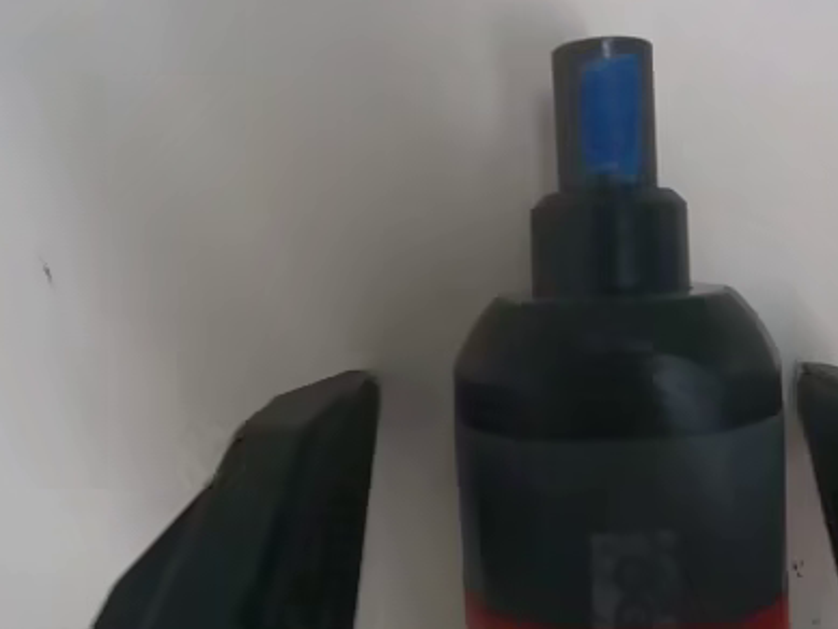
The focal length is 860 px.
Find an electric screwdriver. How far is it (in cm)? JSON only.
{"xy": [619, 513], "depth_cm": 7.8}
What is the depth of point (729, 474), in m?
0.080
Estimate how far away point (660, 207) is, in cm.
7.9
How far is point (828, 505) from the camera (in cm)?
9.2
